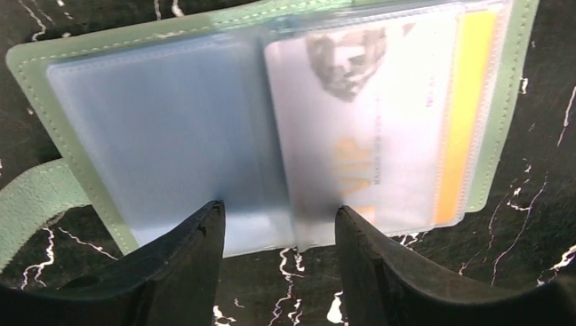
Operator: From the camera's point of view, which is nearer: the spot at pixel (x=196, y=207) or the spot at pixel (x=164, y=42)?
Robot: The spot at pixel (x=164, y=42)
Operator: What's farther from the viewpoint: the spot at pixel (x=479, y=56) or the spot at pixel (x=244, y=242)?
Robot: The spot at pixel (x=244, y=242)
Operator: What is the depth value of the spot at pixel (x=84, y=201)?
Robot: 14.2 cm
Operator: How far off is the spot at pixel (x=8, y=108) from whoever took this picture?
Robot: 11.9 cm
Operator: Need depth of the spot at pixel (x=292, y=1) from the camera.
Robot: 11.3 cm
